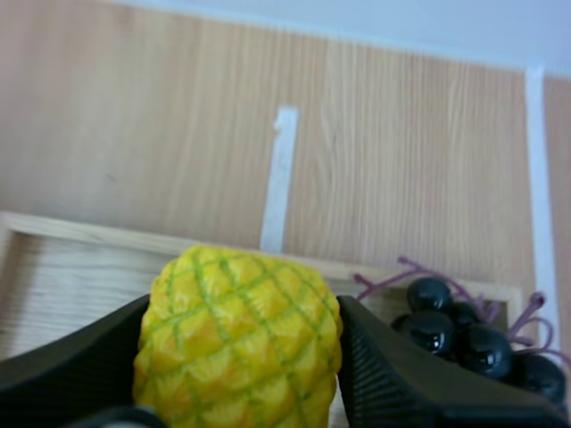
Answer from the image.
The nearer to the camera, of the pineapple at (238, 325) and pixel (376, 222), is the pineapple at (238, 325).
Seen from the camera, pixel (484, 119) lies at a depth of 8.8in.
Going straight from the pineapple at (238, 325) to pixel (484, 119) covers 8.5in.
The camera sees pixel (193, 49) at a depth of 8.5in.
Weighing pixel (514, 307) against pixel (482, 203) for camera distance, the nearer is pixel (514, 307).
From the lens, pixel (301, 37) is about 8.8in away.
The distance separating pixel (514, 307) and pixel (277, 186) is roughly 5.5in.
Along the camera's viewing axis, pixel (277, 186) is 7.9in out.
